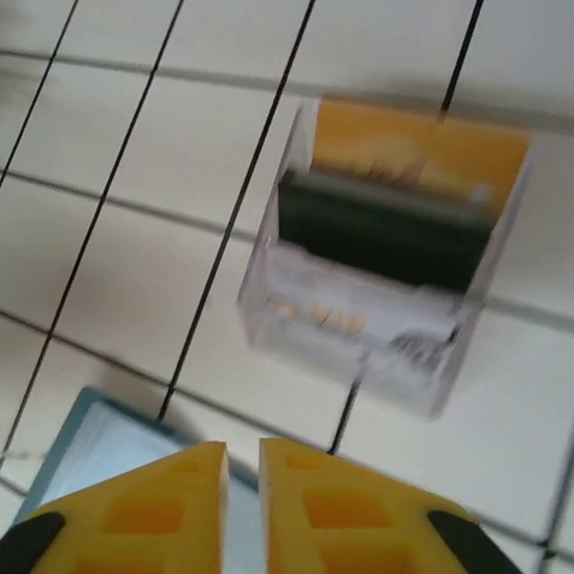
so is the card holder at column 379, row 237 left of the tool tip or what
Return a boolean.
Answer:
False
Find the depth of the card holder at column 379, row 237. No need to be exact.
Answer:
8 in
